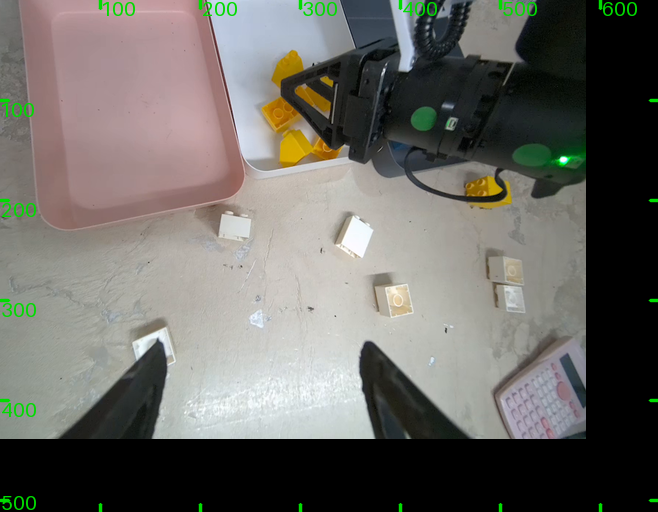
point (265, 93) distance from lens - 32.1 centimetres
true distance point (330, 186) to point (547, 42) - 21.8 centimetres
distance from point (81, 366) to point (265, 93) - 34.6 centimetres
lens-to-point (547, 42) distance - 12.7 centimetres
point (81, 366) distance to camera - 20.8 centimetres
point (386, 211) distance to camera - 35.3 centimetres
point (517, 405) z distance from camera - 34.8 centimetres
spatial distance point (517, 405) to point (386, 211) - 26.8 centimetres
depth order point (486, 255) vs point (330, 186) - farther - point (486, 255)
